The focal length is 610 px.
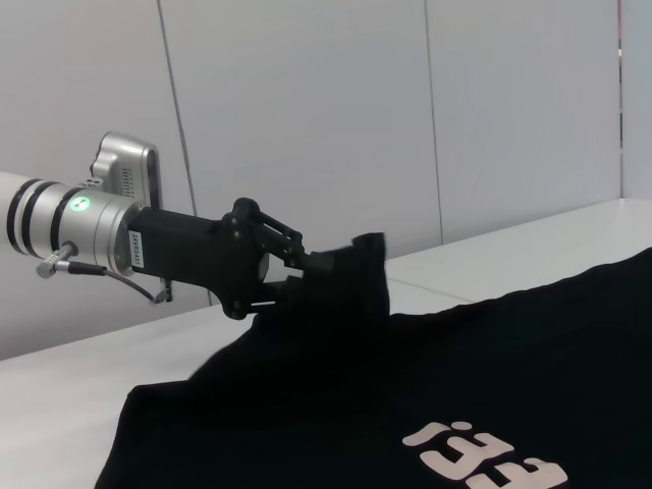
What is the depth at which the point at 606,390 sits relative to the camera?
0.453m

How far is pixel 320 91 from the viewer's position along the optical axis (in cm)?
89.2

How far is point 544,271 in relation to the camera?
0.774 m

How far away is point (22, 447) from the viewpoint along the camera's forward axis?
48.4cm

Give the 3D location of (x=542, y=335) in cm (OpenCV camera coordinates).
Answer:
(19.3, 8.2, 56.9)

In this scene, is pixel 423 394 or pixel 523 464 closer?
pixel 523 464

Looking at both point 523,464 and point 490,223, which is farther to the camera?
point 490,223

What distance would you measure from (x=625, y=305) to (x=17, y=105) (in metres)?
0.706

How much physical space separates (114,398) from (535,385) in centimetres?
35.9

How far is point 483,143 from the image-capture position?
3.379 ft

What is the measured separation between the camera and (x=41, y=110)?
0.743 metres

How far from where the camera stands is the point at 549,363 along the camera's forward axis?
0.511 meters

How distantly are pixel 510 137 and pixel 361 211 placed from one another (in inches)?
12.14

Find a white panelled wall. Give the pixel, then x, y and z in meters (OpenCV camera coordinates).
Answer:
[307,102], at (-0.035, -0.206, 0.885)

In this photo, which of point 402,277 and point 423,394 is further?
point 402,277

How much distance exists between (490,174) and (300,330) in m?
0.625

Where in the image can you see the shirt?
(367, 280)

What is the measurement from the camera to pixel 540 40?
1048mm

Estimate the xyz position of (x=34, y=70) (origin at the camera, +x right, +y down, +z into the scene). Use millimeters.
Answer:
(-350, -207, 733)
